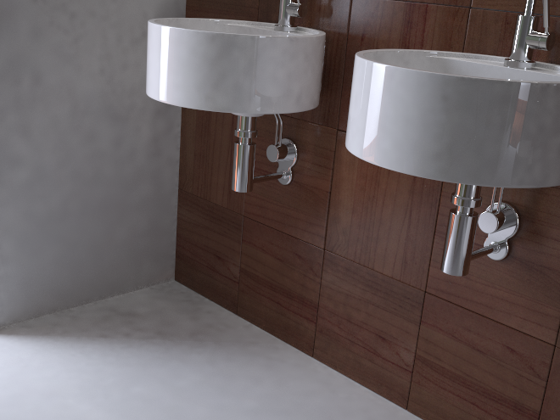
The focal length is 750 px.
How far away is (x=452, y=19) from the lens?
5.22ft

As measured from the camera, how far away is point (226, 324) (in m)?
2.20

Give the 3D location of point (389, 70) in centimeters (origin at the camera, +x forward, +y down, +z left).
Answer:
(122, -22, -18)

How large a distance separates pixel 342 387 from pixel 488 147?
37.2 inches

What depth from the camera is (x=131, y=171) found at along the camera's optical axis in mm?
2234

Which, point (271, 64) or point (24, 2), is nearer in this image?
point (271, 64)

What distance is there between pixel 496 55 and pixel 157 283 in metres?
1.34

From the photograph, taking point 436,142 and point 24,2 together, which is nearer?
point 436,142

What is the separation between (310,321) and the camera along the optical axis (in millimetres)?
2042

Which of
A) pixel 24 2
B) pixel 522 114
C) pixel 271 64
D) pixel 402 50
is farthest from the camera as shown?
pixel 24 2

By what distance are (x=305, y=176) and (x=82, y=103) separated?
25.5 inches

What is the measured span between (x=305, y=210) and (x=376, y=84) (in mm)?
770

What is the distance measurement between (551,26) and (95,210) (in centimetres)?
133

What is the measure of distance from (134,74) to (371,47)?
2.44ft

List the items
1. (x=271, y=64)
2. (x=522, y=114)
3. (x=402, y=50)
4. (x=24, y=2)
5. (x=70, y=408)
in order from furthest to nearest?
(x=24, y=2)
(x=70, y=408)
(x=271, y=64)
(x=402, y=50)
(x=522, y=114)

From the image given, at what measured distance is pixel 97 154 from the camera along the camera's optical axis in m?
2.13

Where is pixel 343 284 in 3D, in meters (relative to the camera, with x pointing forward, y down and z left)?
(1.93, 0.19, -0.16)

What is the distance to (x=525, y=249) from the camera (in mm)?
1556

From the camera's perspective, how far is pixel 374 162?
127cm

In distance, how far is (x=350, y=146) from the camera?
1.35m

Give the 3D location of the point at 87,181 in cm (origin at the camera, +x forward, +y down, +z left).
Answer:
(214, -8, 55)

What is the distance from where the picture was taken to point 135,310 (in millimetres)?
2243
